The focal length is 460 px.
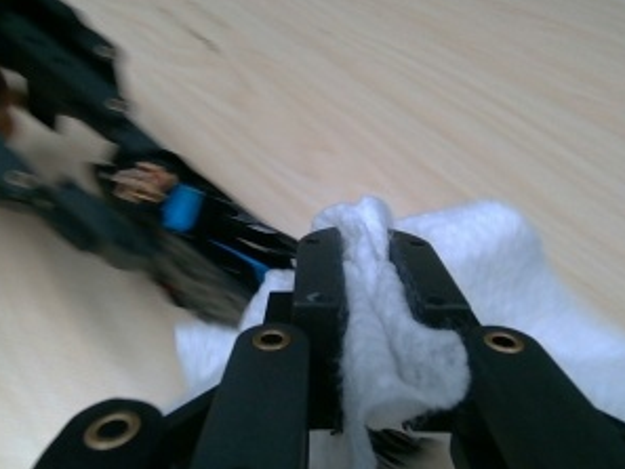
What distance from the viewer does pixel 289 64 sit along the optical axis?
0.32m

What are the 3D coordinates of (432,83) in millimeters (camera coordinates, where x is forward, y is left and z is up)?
(306, -80, 102)

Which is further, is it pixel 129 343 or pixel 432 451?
pixel 129 343

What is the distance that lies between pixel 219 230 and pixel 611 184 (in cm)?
21.4

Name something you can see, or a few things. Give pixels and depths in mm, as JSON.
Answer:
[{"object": "bunched white wipe", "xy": [396, 337], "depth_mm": 77}]

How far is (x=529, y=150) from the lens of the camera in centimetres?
25.9

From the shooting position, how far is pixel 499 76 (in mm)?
311

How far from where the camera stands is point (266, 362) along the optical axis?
64 mm

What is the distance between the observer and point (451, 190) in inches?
9.39

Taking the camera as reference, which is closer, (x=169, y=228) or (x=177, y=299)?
(x=169, y=228)

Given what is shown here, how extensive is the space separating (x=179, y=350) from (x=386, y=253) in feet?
0.35

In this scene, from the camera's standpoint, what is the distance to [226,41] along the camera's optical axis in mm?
342

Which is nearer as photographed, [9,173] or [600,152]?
[9,173]

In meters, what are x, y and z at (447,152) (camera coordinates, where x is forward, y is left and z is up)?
(0.258, -0.076, 0.046)

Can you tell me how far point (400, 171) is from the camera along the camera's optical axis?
248 millimetres

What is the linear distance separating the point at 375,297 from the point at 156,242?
0.09 m

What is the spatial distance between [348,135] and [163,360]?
0.16m

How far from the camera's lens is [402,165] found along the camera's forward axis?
0.25m
